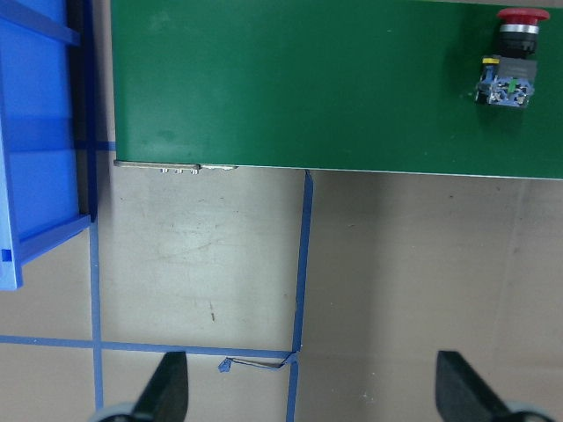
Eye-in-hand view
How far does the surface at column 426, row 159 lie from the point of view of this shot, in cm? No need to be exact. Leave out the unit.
38

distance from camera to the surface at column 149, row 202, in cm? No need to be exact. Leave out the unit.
46

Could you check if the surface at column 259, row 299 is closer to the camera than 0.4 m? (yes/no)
No.

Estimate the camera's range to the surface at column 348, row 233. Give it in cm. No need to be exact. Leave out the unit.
47

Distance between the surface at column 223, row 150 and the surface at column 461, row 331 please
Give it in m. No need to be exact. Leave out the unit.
0.35

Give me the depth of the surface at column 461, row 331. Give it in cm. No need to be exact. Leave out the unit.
49

